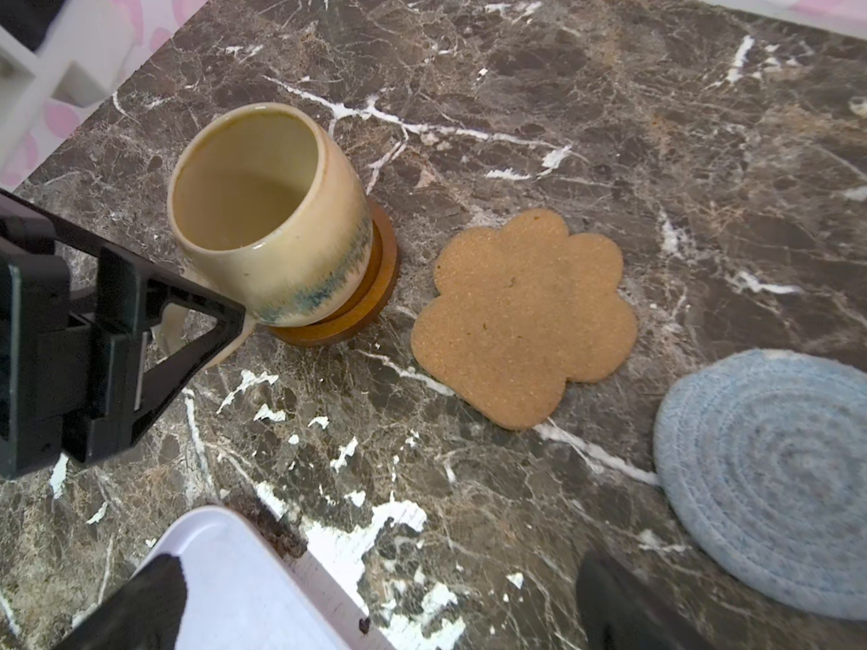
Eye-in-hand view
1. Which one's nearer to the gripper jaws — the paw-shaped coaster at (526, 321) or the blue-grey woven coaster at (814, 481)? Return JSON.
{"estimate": "paw-shaped coaster"}
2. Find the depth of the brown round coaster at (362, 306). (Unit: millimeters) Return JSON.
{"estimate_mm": 258}
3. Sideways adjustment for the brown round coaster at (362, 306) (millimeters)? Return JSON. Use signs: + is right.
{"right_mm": -6}
